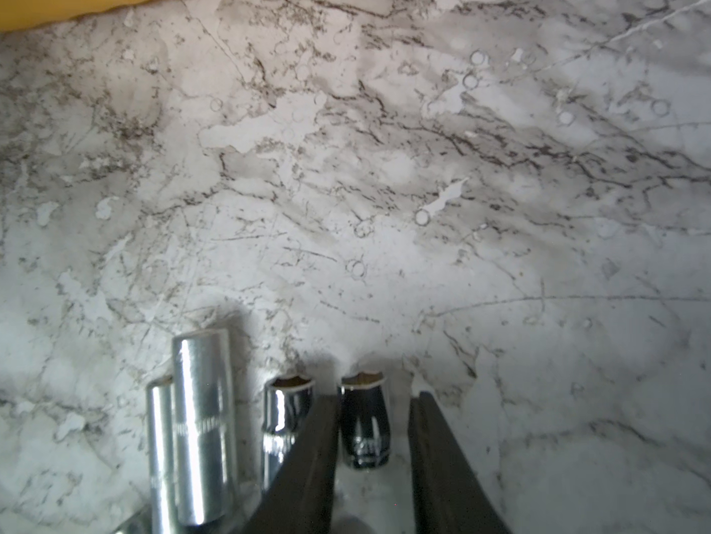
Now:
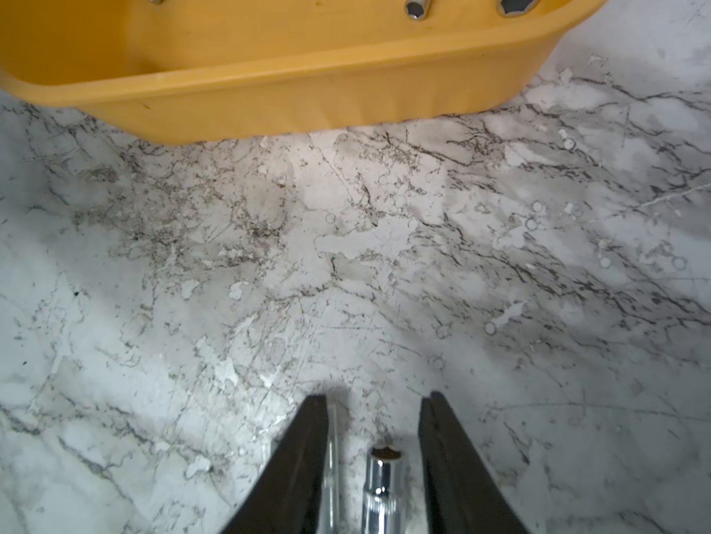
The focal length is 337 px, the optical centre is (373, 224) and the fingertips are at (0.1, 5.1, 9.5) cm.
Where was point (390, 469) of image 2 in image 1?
[292, 400]
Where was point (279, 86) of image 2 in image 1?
out of view
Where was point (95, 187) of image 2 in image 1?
out of view
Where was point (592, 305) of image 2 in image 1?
[551, 174]
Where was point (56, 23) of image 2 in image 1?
out of view
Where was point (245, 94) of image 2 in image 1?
out of view
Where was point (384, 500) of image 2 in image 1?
[283, 437]
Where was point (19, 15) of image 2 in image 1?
out of view
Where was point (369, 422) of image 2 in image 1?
[276, 350]
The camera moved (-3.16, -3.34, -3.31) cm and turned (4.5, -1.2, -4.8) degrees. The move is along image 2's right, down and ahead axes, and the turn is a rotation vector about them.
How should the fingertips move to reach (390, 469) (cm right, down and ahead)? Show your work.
In image 1: (292, 400)
Lens distortion: small
Without the rotation = (292, 400) rotated by (-4.5, 1.2, 4.8) degrees = (280, 427)
Shift in x = 280 - 390 = -110 px
Pixels from centre = 280 - 373 = -93 px
Depth = (focal length × move right - pixels from centre × move ahead) / shift = (337 × (-3.16) - (-93) × (-3.31)) / (-110) = (-1064.92 - 307.83) / (-110) = -1372.75 / (-110) = 12.5 cm
Right of the camera ≈ 0.6 cm
Down from the camera ≈ 8.5 cm
Offset = (right, down, depth) - fingertips = (0.6, 8.5, 12.5) - (0.1, 5.1, 9.5) = (0.5, 3.4, 3.0) cm
Between the fingers? no
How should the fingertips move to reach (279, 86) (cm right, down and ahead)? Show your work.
In image 1: out of view, so can't triangulate
Depth ≈ 12.0 cm
Right of the camera ≈ -3.3 cm
Down from the camera ≈ -4.6 cm
Offset = (right, down, depth) - fingertips = (-3.3, -4.6, 12.0) - (0.1, 5.1, 9.5) = (-3.4, -9.7, 2.5) cm
Between the fingers? no
